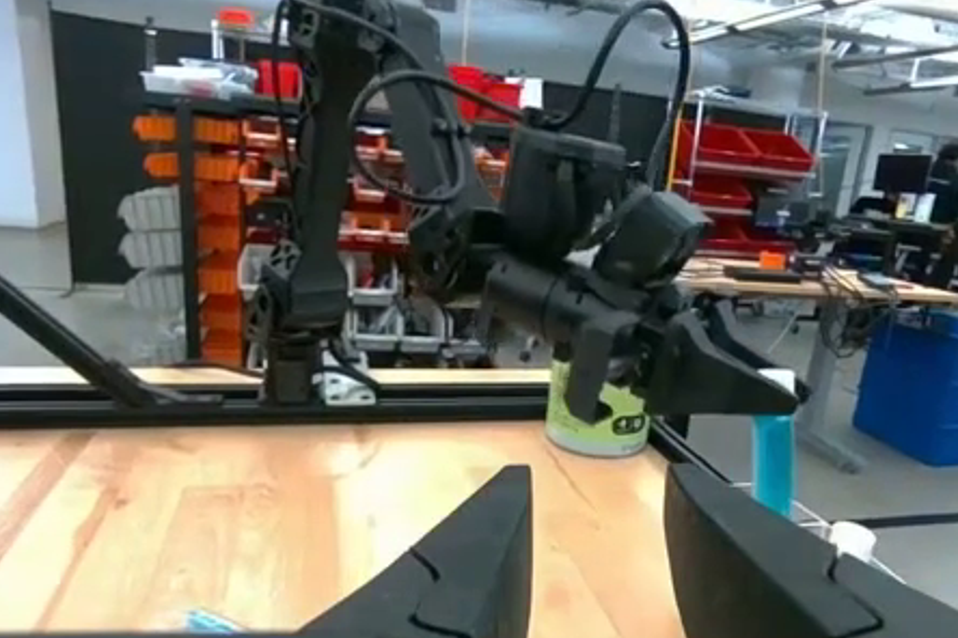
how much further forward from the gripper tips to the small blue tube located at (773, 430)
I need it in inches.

approx. 9.9 in

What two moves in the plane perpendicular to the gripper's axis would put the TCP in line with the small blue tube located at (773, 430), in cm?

right 12.3 cm / down 10.9 cm

